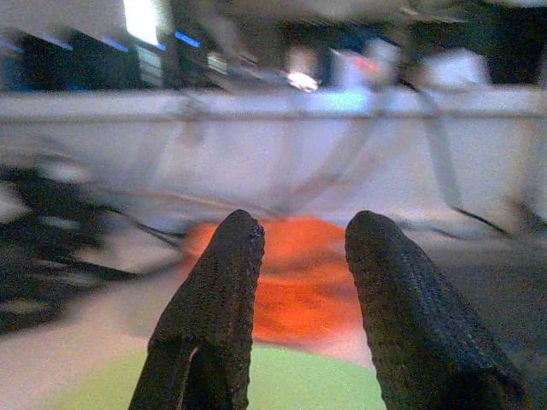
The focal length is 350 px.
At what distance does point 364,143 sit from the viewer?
54.2 cm

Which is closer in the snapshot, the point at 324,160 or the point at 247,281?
the point at 247,281

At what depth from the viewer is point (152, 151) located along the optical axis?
1.873 ft

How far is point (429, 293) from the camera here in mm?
64

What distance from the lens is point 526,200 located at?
1.742 feet

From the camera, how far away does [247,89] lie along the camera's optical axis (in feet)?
1.737

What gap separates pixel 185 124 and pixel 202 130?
0.096 feet

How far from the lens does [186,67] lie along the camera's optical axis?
0.528 meters

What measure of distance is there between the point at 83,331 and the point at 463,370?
36.1 cm

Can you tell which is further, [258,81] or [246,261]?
[258,81]

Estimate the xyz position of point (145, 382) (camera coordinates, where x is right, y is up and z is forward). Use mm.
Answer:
(-21, -28, 57)

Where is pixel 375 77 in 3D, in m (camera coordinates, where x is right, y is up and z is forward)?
(0.159, 0.207, 0.532)

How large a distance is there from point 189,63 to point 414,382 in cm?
55.3

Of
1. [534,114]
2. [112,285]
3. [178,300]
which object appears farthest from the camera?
[534,114]

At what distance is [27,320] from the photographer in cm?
33.8

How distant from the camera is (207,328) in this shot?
0.060 meters

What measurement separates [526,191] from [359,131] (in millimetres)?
278
